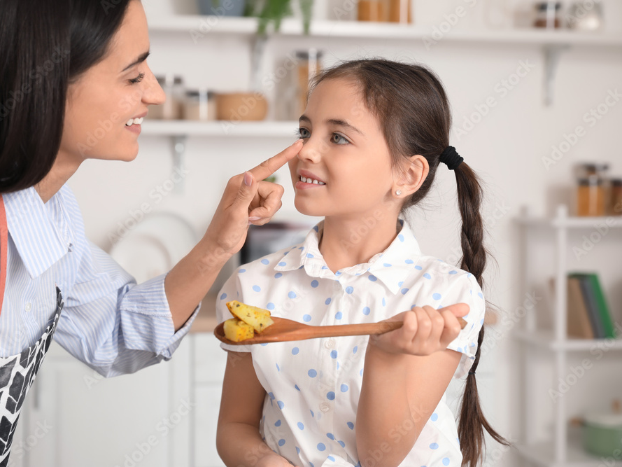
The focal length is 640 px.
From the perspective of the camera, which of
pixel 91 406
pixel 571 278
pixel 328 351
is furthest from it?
pixel 571 278

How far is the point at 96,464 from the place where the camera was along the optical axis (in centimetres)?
192

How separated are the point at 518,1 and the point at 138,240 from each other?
1.67 meters

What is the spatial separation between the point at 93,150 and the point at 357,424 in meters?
0.52

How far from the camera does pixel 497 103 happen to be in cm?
244

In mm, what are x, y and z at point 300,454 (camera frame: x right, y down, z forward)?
(-15, 310, 897)

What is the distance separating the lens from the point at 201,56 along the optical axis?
2.30 m

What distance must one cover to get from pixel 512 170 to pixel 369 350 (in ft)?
6.05

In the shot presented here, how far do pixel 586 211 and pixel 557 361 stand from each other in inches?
21.9

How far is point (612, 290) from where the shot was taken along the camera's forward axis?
2.53 metres

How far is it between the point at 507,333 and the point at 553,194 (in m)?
0.57

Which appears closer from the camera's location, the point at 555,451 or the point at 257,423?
the point at 257,423

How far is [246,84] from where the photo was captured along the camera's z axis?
233 cm

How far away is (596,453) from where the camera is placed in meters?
2.30

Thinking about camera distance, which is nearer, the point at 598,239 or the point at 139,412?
the point at 139,412

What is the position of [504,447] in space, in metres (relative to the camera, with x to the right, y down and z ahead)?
(0.74, 0.81, 2.44)

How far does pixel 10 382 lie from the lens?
0.85 m

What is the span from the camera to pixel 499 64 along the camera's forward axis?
2431mm

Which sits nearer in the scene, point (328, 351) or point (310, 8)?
point (328, 351)

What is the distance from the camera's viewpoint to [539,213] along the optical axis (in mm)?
2508

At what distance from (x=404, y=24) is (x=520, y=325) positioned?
47.5 inches

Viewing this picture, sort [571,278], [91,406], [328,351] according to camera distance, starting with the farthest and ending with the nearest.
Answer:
[571,278] > [91,406] > [328,351]

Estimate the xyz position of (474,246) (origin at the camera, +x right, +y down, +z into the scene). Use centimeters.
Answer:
(27, 2, 105)
